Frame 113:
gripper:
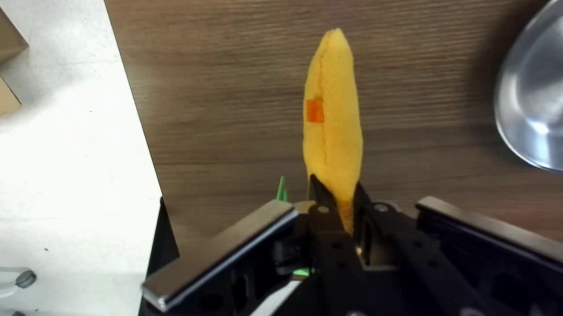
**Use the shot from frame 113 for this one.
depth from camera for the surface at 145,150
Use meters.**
1.163

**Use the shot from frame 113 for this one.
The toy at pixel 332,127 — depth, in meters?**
0.139

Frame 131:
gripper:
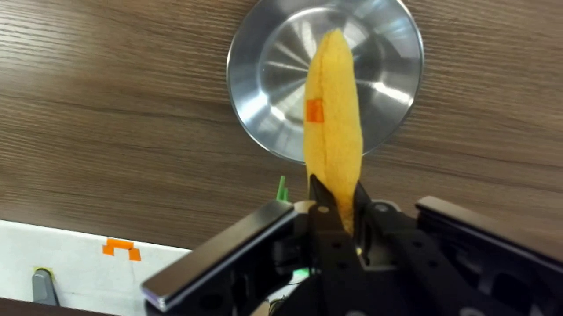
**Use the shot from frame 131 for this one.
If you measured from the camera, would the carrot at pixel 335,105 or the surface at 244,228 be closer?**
surface at 244,228

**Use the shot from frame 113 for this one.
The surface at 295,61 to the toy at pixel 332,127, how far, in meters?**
0.113

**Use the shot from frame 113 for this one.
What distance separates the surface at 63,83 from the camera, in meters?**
1.071

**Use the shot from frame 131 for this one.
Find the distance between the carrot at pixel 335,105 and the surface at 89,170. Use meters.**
0.275

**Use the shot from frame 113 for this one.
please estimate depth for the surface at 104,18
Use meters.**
0.942

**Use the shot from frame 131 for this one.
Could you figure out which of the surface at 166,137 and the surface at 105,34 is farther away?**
surface at 166,137

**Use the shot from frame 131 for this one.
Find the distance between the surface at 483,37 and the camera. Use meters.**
0.232

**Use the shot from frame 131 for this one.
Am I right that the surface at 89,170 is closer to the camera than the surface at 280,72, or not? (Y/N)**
N

